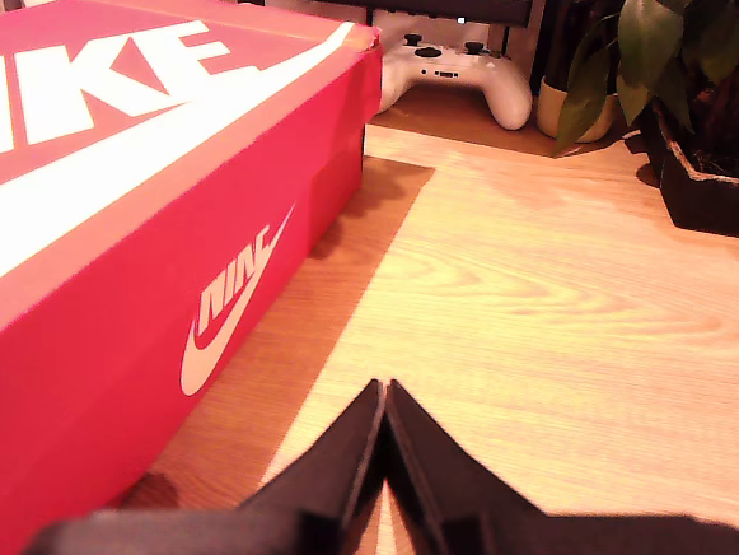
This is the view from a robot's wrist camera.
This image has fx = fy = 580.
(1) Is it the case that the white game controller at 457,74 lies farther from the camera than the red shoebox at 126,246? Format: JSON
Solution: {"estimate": true}
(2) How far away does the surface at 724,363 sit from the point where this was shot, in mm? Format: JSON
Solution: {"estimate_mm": 298}
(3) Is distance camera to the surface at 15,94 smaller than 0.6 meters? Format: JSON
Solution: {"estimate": true}
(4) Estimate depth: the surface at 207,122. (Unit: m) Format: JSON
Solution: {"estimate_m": 0.246}
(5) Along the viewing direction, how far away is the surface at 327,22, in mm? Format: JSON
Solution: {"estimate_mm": 358}
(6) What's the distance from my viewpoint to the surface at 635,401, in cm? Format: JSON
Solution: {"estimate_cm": 27.6}
